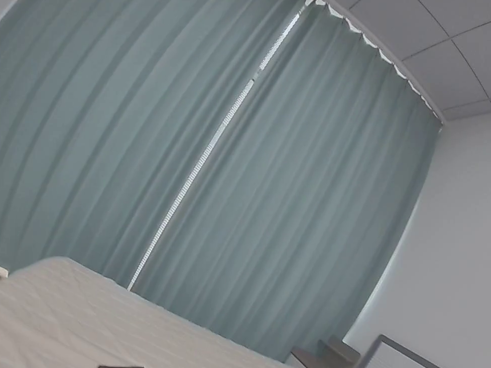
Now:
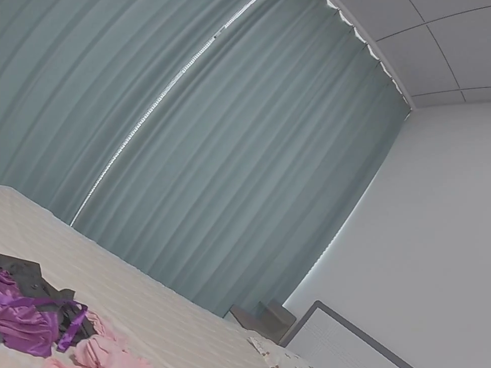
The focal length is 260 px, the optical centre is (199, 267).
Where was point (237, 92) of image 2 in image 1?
[282, 133]
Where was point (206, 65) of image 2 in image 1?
[249, 108]
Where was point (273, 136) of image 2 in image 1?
[321, 174]
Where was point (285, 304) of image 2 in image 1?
[345, 339]
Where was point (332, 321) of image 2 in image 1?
[398, 354]
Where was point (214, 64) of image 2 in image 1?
[257, 106]
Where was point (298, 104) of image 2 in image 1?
[341, 137]
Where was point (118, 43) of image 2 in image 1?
[158, 92]
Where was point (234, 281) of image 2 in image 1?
[295, 324]
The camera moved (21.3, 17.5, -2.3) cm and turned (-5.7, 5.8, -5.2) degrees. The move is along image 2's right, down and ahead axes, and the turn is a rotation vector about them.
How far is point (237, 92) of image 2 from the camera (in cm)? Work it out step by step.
In image 1: (282, 133)
Lens distortion: too large to triangulate
Depth ≈ 145.4 cm
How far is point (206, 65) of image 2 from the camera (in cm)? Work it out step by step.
In image 1: (249, 108)
Lens distortion: too large to triangulate
Depth ≈ 135.6 cm
